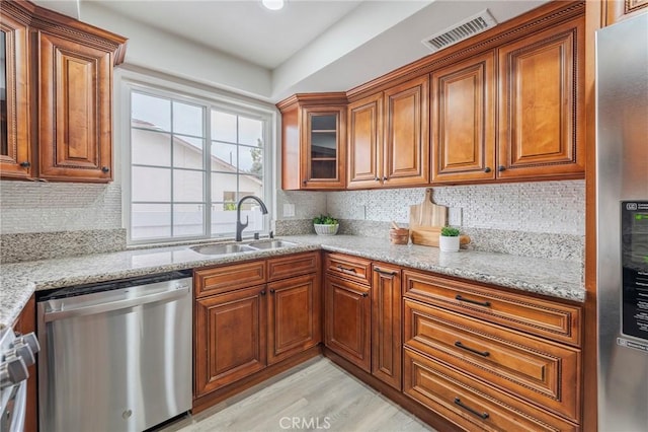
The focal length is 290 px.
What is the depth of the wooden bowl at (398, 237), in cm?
240.8
